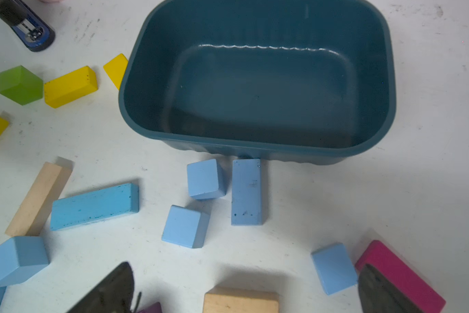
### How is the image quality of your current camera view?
The scene is evenly lit with soft shadows, and the picture is slightly soft, with the gripper tips blurry.

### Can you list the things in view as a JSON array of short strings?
["dark teal plastic bin", "blue blocks", "yellow blocks", "green block", "natural wood-coloured blocks", "magenta block", "dark purple object at the bottom edge", "dark cylindrical object in the top left corner", "dark gripper fingertips"]

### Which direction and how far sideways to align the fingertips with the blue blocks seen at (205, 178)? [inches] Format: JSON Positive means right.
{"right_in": -1.6}

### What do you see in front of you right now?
I see a dark teal plastic bin on a light, speckled surface, with colourful blocks scattered around it and the dark tips of my gripper at the bottom edge.

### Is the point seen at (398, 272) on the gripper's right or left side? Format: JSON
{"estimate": "right"}

